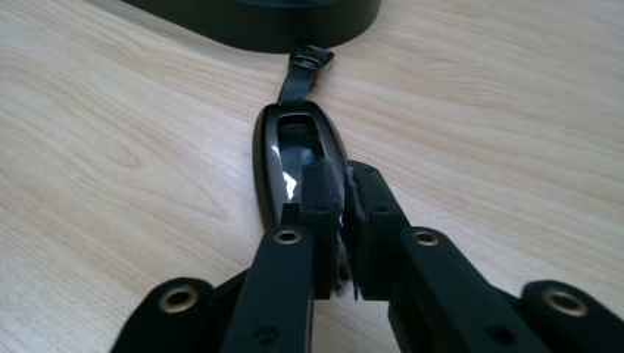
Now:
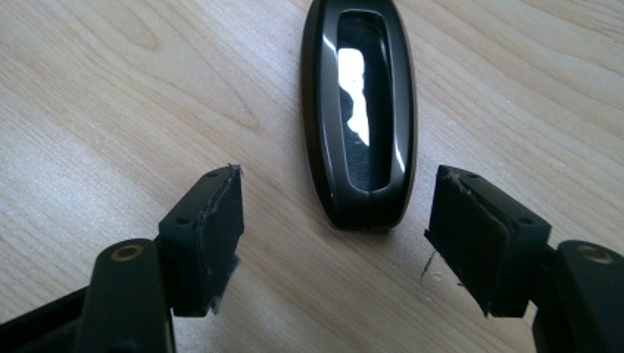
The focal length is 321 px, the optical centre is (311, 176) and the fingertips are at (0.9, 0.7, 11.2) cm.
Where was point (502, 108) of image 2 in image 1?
[432, 169]
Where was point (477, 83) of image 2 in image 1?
[405, 154]
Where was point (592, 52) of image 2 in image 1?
[490, 121]
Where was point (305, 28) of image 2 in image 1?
[255, 134]
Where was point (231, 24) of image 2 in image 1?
[199, 141]
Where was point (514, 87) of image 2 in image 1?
[436, 153]
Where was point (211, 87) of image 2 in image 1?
[182, 188]
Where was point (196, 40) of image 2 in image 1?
[170, 156]
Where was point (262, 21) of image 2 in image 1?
[222, 136]
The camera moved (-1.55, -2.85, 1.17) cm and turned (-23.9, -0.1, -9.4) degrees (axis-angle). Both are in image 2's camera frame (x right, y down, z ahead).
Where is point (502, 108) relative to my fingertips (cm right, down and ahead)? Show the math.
In image 1: (432, 169)
Lens distortion: small
With the camera's turn undone = (432, 169) rotated by (23.9, 0.1, 9.4) degrees = (455, 49)
Disparity in y = 49 − 108 = -59 px
Pixels from centre = 49 − 176 = -127 px
Depth = (focal length × move down − pixels from centre × move ahead) ÷ disparity = (321 × (-2.85) − (-127) × 1.17) ÷ (-59) = (-914.85 − (-148.59)) ÷ (-59) = -766.26 ÷ (-59) = 13.0 cm
Right of the camera = (x − centre x) × depth ÷ focal length = (502 − 311) × 13.0 ÷ 321 = 7.7 cm
Down from the camera = (y − centre y) × depth ÷ focal length = (108 − 176) × 13.0 ÷ 321 = -2.8 cm
Offset = (right, down, depth) − fingertips = (7.7, -2.8, 13.0) − (0.9, 0.7, 11.2) = (6.8, -3.5, 1.8) cm
Between the fingers? no
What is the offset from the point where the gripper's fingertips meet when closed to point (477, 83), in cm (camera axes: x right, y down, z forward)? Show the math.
In image 1: (405, 154)
Lens distortion: small
With the camera's turn undone = (405, 154) rotated by (23.9, 0.1, 9.4) degrees = (431, 26)
Disparity in y = 26 − 83 = -57 px
Pixels from centre = 26 − 176 = -150 px
Depth = (focal length × move down − pixels from centre × move ahead) ÷ disparity = (321 × (-2.85) − (-150) × 1.17) ÷ (-57) = (-914.85 − (-175.5)) ÷ (-57) = -739.35 ÷ (-57) = 13.0 cm
Right of the camera = (x − centre x) × depth ÷ focal length = (477 − 311) × 13.0 ÷ 321 = 6.7 cm
Down from the camera = (y − centre y) × depth ÷ focal length = (83 − 176) × 13.0 ÷ 321 = -3.8 cm
Offset = (right, down, depth) − fingertips = (6.7, -3.8, 13.0) − (0.9, 0.7, 11.2) = (5.8, -4.5, 1.8) cm
Between the fingers? no
